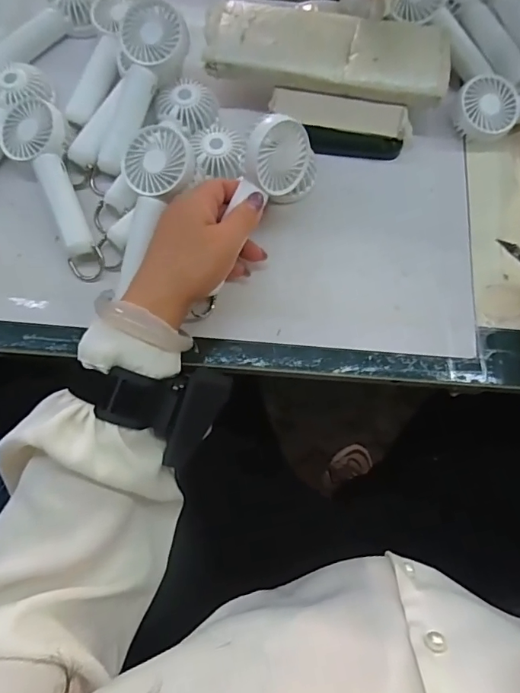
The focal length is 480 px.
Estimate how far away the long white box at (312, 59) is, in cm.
43.0
